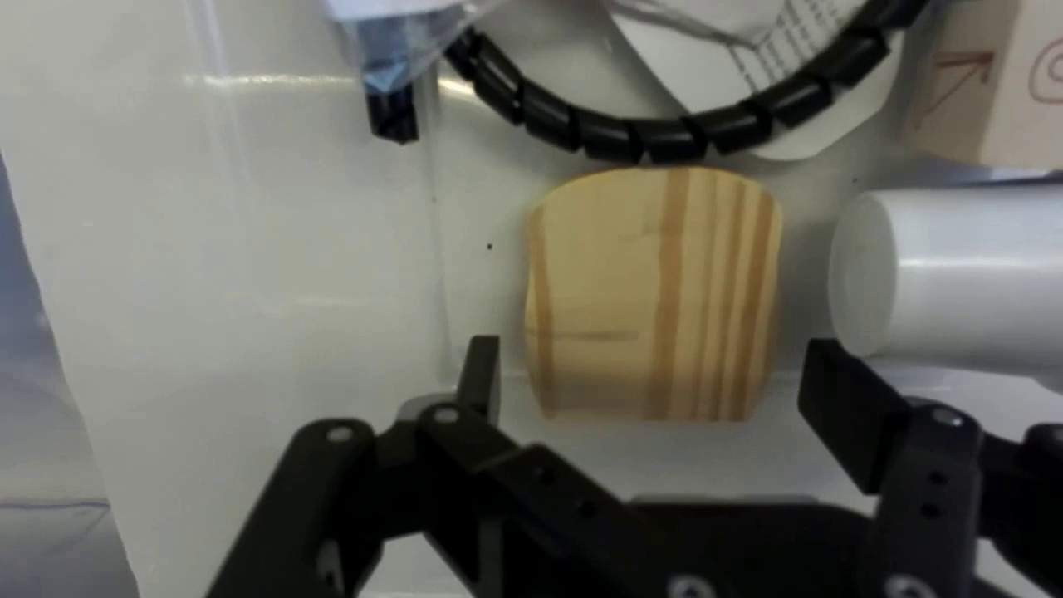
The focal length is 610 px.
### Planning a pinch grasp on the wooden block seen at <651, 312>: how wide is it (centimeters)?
6.8 centimetres

